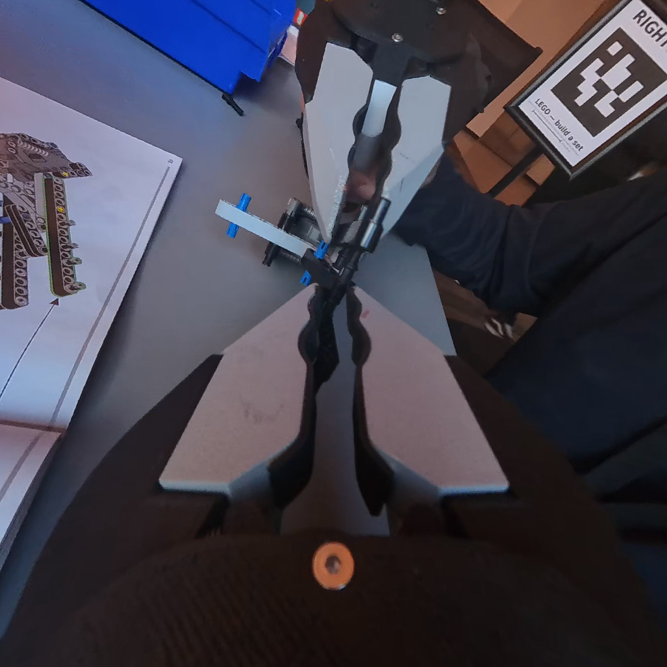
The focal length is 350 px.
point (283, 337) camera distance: 10.2 centimetres.
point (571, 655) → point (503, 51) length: 138.1 centimetres.
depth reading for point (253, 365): 9.2 centimetres.
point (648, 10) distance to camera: 68.9 centimetres.
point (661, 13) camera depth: 68.0 centimetres.
